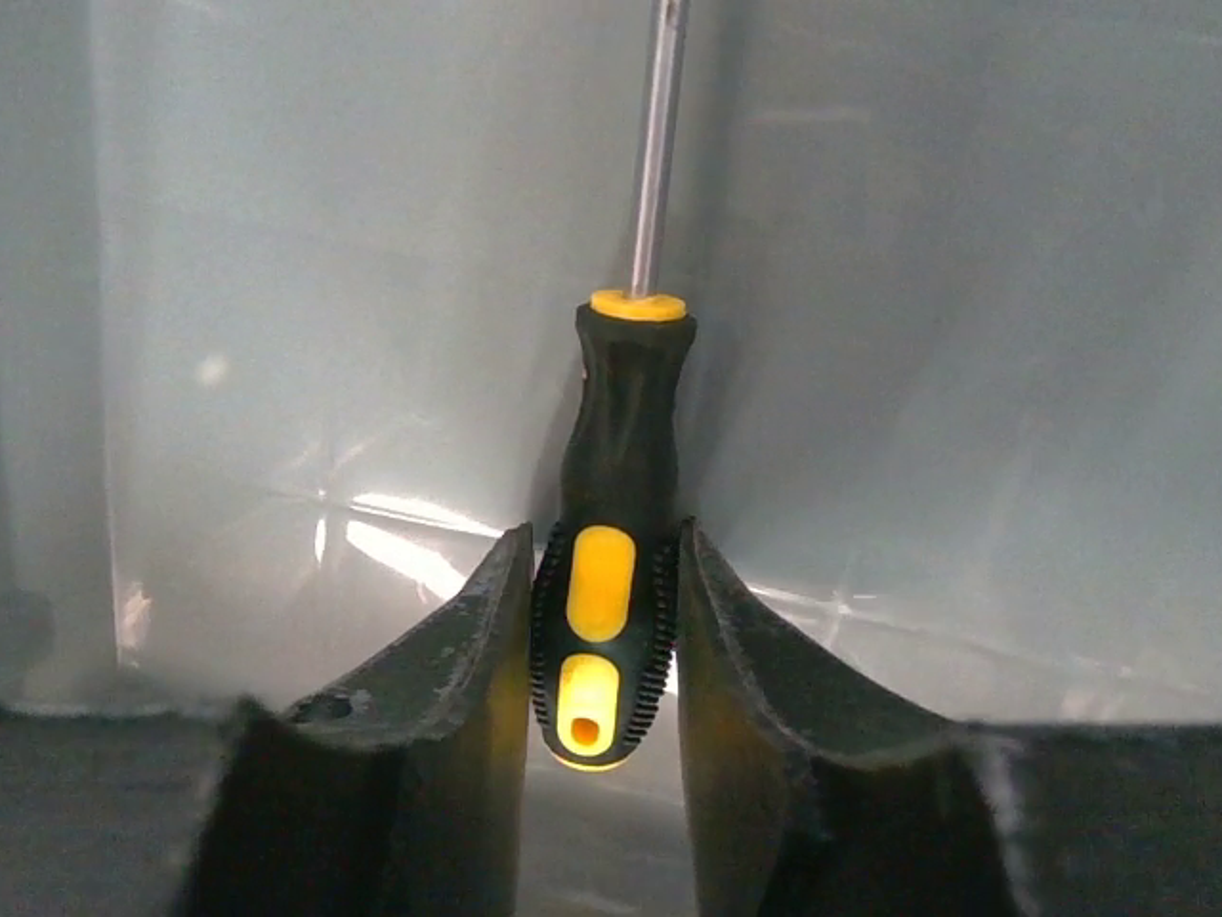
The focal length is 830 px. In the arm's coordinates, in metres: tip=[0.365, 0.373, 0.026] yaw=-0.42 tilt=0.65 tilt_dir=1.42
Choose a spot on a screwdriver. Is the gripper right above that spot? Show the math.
Screwdriver: at (606, 574)
Where the gripper would land: (607, 552)
Offset right in the image ~ 0.003 m
Offset up in the image ~ 0.005 m, after correcting for the viewing angle (in raw pixels, the point is below the landing spot)
Image right, in the arm's axes = (cos(yaw), sin(yaw)) = (cos(-0.42), sin(-0.42)) = (0.913, -0.408)
Image up, in the arm's axes = (-sin(yaw), cos(yaw)) = (0.408, 0.913)
Move = offset right * image right + offset up * image up = 0.003 * (0.913, -0.408) + 0.005 * (0.408, 0.913) = (0.005, 0.003) m
Goal = tip + move = (0.365, 0.373) + (0.005, 0.003) = (0.370, 0.376) m
Length of the move = sqrt(0.005**2 + 0.003**2) = 0.006 m
Lined up (within 0.02 m)? 0.006 < 0.02, so yes
